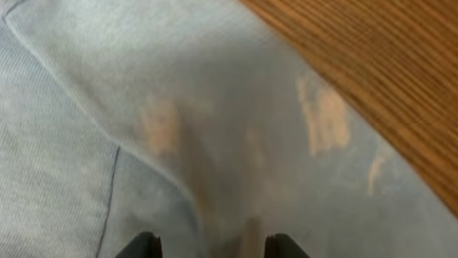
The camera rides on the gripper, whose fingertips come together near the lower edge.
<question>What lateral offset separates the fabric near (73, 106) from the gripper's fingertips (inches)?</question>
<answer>1.6 inches left.</answer>
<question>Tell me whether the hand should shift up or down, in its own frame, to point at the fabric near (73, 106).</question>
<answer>You'd move up.</answer>
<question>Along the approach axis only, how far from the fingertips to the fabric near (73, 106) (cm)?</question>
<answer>The fabric near (73, 106) is 3.6 centimeters ahead.</answer>
